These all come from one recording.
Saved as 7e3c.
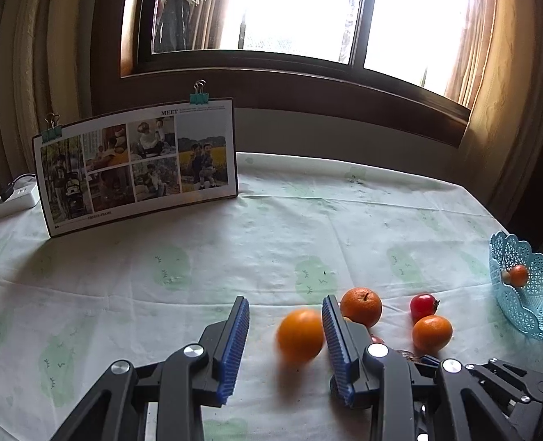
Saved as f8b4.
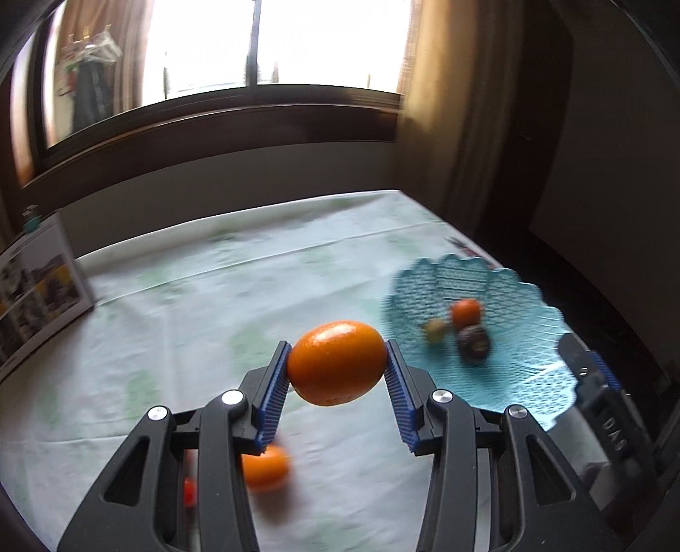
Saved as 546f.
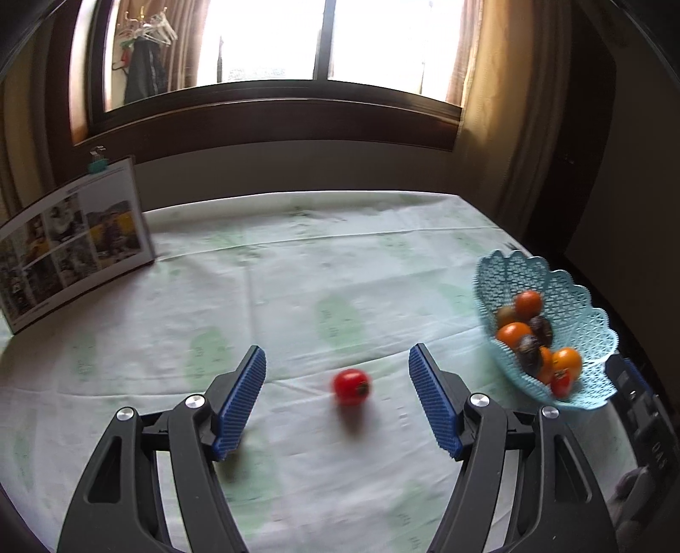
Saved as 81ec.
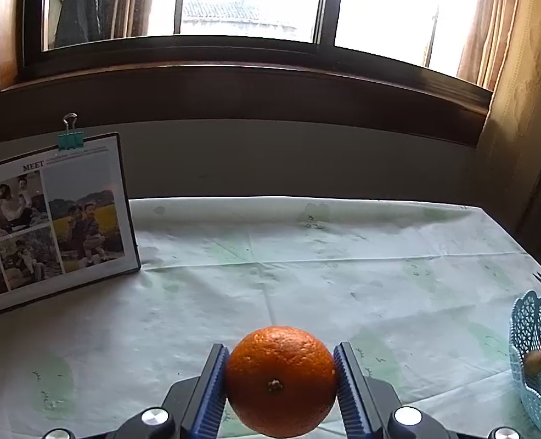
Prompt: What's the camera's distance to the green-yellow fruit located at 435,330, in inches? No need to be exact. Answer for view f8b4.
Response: 9

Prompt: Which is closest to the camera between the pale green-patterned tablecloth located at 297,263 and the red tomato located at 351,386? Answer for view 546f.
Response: red tomato

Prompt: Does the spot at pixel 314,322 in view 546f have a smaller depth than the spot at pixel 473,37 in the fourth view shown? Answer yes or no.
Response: Yes.

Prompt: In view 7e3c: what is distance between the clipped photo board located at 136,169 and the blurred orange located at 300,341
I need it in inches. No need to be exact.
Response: 11

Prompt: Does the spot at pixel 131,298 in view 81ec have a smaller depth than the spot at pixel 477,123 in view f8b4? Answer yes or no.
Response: Yes.

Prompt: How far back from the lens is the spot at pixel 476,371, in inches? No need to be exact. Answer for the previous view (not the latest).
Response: 8

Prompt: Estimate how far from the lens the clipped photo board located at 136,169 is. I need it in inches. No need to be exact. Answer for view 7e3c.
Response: 12

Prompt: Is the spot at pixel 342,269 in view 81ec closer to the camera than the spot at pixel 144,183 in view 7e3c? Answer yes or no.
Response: No.

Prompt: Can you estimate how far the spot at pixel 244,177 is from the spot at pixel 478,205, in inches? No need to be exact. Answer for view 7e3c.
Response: 22

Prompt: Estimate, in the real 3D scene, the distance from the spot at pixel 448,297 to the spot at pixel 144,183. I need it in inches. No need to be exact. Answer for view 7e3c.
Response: 16

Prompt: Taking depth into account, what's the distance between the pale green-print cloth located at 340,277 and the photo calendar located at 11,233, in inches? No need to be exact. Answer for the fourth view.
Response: 14

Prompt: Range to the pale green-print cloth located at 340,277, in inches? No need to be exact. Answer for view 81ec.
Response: 14

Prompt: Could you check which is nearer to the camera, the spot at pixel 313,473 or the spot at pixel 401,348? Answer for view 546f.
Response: spot at pixel 313,473

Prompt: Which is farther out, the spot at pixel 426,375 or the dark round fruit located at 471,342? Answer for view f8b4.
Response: dark round fruit located at 471,342

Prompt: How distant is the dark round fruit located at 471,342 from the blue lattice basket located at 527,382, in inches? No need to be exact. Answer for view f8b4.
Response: 3

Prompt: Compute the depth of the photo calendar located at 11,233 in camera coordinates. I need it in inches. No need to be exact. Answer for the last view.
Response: 10

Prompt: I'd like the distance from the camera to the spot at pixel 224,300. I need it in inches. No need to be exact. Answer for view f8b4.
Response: 11

